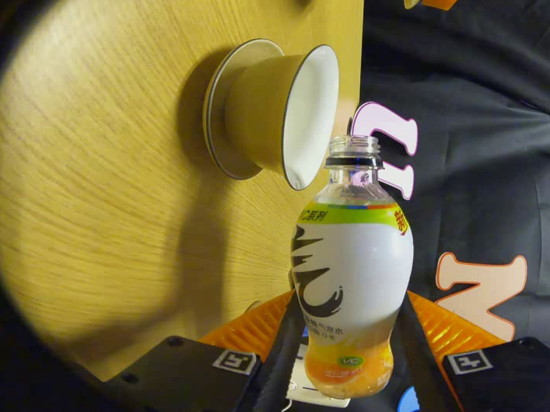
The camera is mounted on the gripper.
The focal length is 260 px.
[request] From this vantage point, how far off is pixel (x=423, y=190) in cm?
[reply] The camera is 74.0 centimetres from pixel (x=423, y=190).
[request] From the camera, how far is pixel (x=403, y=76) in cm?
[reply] Approximately 74.6 centimetres.
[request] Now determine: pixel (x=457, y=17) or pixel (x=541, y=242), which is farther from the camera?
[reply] Pixel (x=541, y=242) is farther.
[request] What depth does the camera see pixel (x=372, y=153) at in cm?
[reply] It's roughly 11.4 centimetres from the lens.
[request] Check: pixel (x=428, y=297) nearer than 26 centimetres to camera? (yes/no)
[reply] no
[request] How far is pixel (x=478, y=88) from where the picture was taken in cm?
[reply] Its depth is about 64.0 centimetres.
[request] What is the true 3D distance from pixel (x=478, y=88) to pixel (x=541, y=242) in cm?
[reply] Just about 75.6 centimetres.
